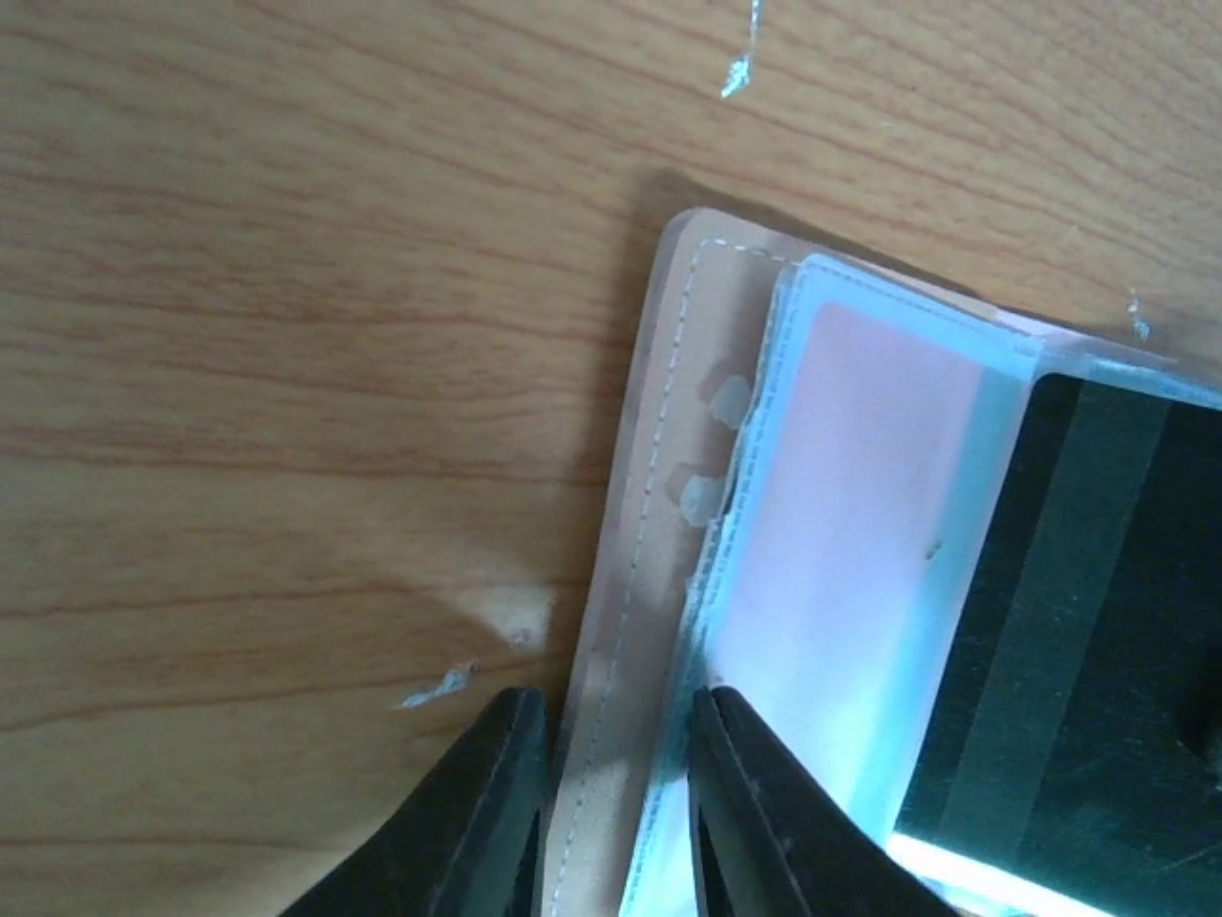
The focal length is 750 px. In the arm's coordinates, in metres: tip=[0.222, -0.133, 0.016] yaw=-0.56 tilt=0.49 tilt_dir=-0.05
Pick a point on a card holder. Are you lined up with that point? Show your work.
Card holder: pixel (631, 575)
Going straight down, the gripper lands at: (609, 727)
Error right in the picture ≈ 0.004 m
Error up in the picture ≈ 0.020 m
Picture right, in the arm's axes = (cos(yaw), sin(yaw)) = (cos(-0.56), sin(-0.56)) = (0.847, -0.531)
Picture up, in the arm's axes = (-sin(yaw), cos(yaw)) = (0.531, 0.847)
Move = error right × picture right + error up × picture up = 0.004 × (0.847, -0.531) + 0.020 × (0.531, 0.847) = (0.014, 0.015) m
New position = tip + move = (0.222, -0.133) + (0.014, 0.015) = (0.236, -0.118) m
Length of the move = √(0.014² + 0.015²) = 0.021 m
Lined up (within 0.02 m)? 0.021 ≥ 0.02, so no
